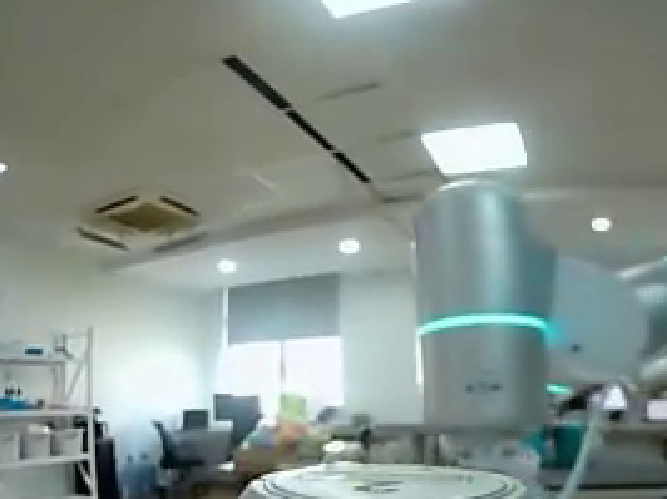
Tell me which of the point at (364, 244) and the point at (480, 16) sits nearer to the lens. point at (480, 16)
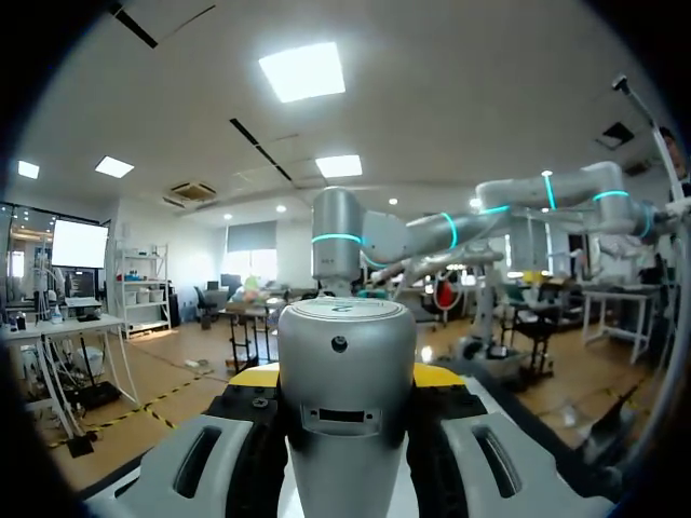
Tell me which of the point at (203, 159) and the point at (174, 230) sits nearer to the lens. point at (203, 159)
